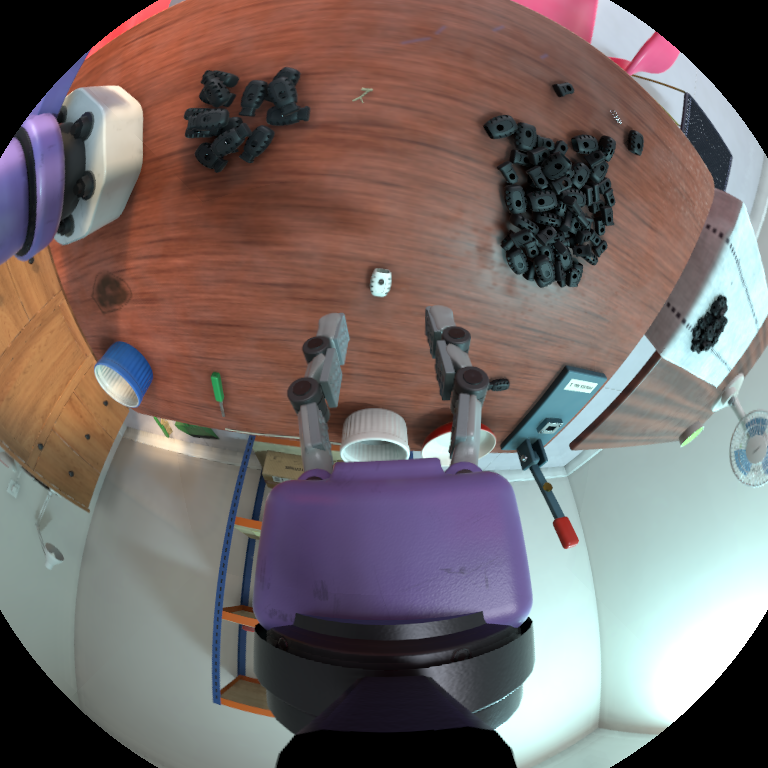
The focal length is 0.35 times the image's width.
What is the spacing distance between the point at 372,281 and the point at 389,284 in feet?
0.045

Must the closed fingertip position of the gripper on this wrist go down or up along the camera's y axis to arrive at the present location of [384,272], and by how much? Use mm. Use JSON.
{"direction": "up", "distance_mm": 67}

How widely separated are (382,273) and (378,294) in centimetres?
1.9

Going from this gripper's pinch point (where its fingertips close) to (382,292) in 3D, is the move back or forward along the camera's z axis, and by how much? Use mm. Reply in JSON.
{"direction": "forward", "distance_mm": 80}

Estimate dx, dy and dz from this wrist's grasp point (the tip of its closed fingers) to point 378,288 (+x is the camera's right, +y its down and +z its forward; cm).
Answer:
(-0.6, -5.4, 7.8)

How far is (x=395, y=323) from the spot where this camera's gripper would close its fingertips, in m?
0.120

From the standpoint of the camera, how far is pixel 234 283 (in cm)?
20.4

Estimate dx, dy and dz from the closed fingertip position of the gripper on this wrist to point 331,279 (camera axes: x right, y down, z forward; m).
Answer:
(-0.045, -0.064, 0.080)

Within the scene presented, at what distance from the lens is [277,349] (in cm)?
26.3

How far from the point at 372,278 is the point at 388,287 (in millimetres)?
15

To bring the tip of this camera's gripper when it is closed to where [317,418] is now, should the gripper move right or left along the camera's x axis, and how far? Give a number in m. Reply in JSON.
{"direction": "left", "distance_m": 0.024}

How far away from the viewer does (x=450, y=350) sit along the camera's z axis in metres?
0.105

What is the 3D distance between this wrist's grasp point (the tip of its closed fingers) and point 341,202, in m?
0.117

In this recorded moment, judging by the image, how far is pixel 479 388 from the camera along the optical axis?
0.090 meters

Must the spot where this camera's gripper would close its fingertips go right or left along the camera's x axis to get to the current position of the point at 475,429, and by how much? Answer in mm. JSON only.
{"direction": "right", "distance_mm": 28}

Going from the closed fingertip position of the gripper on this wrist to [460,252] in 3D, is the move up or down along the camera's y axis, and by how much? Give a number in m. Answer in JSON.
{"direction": "up", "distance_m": 0.082}

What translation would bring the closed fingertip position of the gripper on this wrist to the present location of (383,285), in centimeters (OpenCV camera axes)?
(-0.2, -5.6, 7.6)

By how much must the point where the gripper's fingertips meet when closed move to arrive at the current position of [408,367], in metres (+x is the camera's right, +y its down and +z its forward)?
(0.025, 0.005, 0.157)

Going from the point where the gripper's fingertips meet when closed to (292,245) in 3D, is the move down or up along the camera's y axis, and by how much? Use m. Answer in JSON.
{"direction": "up", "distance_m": 0.087}

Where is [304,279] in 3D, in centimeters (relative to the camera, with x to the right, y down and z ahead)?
(-6.7, -8.8, 20.7)
